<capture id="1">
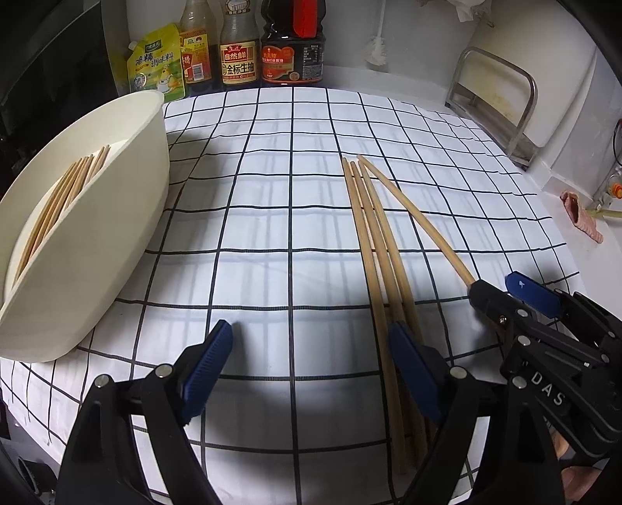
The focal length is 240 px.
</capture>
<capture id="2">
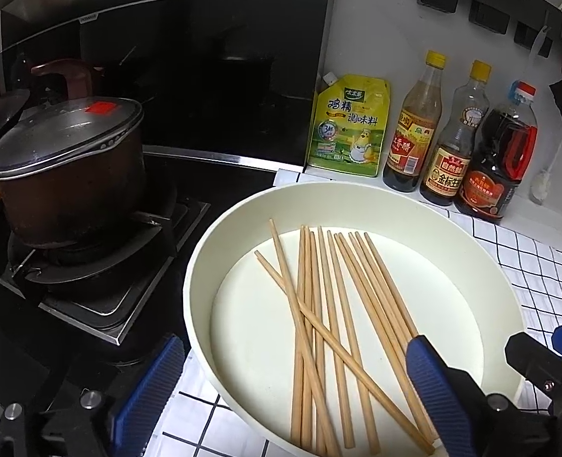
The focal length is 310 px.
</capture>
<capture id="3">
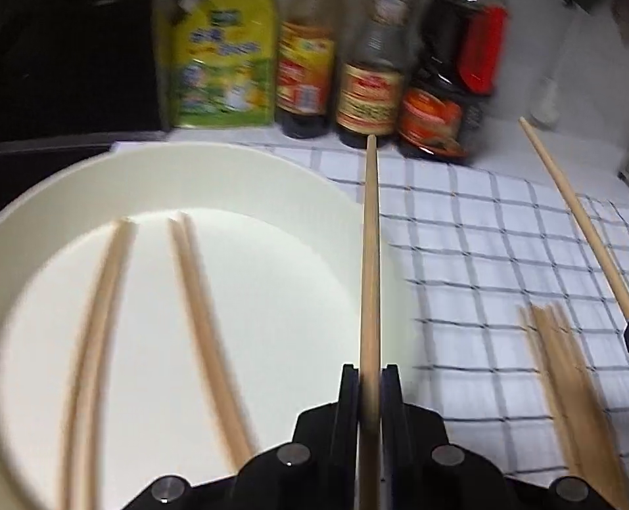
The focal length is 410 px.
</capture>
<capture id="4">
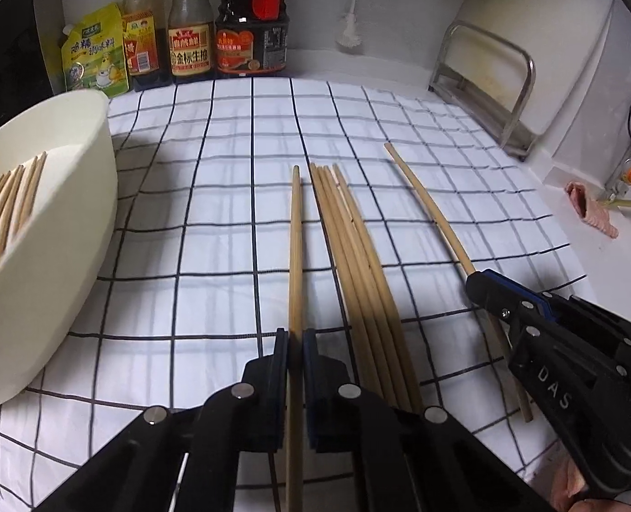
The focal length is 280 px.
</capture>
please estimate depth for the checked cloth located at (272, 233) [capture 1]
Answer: 16 centimeters.
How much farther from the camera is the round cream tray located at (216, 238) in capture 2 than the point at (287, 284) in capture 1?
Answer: 12 centimeters.
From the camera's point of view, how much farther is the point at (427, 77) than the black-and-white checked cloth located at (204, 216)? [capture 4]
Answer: 25 centimeters.
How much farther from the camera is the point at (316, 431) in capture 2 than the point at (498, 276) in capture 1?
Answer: 3 centimeters.
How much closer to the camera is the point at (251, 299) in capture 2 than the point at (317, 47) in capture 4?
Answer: 10 centimeters.
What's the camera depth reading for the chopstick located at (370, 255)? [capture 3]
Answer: 15 centimeters.
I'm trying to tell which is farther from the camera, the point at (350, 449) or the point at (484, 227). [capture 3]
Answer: The point at (484, 227).
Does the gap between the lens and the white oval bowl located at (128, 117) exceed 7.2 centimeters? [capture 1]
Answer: Yes.
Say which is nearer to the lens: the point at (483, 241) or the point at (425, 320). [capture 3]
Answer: The point at (425, 320).
